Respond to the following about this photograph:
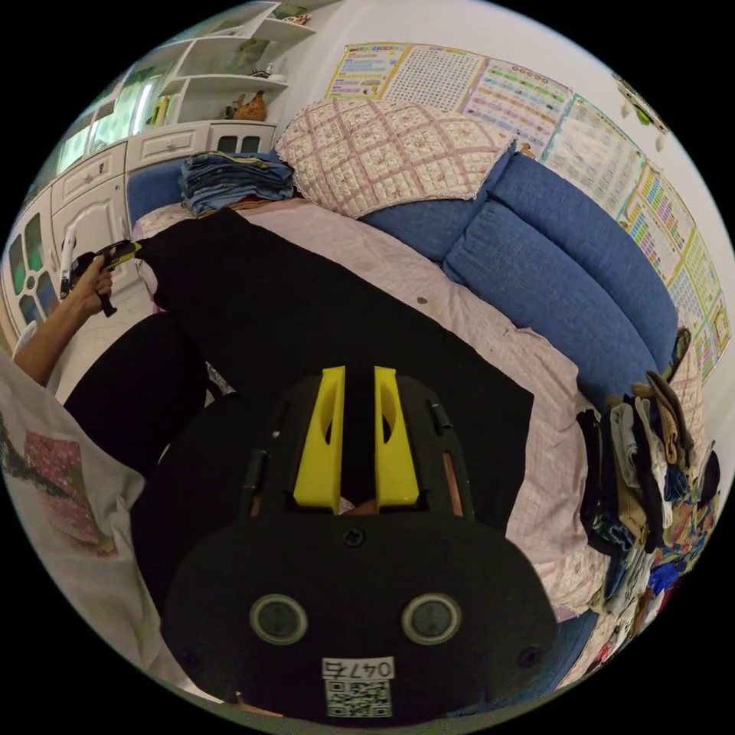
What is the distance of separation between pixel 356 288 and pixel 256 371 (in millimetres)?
288

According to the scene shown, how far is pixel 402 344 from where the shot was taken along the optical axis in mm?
397

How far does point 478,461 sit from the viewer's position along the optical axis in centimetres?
31.2

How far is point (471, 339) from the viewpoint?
515 millimetres

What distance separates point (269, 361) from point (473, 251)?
72.7 centimetres

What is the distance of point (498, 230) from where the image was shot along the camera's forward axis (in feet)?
1.858

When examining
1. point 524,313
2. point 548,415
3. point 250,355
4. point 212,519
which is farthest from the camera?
point 524,313

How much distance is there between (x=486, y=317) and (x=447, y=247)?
319 mm

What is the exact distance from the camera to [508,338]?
596mm

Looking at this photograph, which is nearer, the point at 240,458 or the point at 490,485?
the point at 240,458

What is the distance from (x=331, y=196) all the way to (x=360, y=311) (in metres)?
0.738

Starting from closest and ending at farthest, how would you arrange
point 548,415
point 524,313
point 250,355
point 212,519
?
point 212,519
point 250,355
point 548,415
point 524,313

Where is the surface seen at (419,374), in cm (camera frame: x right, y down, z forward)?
(8.4, -0.3, 37.1)

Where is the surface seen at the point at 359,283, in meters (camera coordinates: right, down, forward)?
(-0.028, -0.210, 0.470)

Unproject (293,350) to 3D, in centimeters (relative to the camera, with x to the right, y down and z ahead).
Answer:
(-12.2, -3.9, 32.2)

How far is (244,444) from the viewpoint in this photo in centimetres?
21.9

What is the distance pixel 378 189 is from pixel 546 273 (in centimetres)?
67.6

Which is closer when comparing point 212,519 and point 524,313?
point 212,519

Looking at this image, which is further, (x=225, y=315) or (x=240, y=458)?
(x=225, y=315)

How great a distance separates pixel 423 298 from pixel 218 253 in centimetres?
55.8

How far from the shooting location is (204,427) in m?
0.212

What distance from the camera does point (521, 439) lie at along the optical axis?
0.362 metres

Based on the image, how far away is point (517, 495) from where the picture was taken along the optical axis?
292 mm
